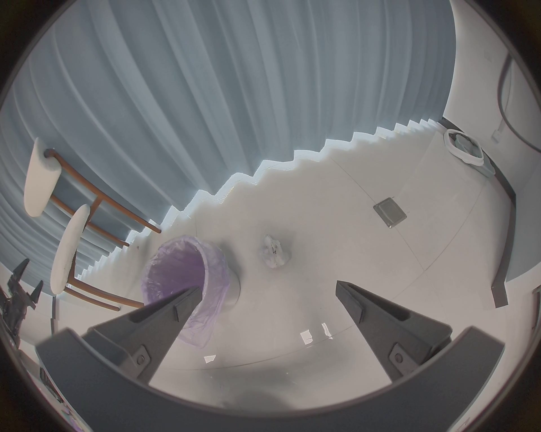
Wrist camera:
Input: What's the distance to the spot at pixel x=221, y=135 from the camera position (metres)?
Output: Roughly 0.58 metres from the viewpoint.
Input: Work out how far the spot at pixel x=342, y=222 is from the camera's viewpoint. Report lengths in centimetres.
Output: Somewhere near 54 centimetres.
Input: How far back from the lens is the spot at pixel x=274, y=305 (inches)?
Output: 17 inches from the camera.
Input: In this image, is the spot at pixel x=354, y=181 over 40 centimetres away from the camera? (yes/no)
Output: Yes.
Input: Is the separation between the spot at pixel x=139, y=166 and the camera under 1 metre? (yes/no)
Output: Yes.
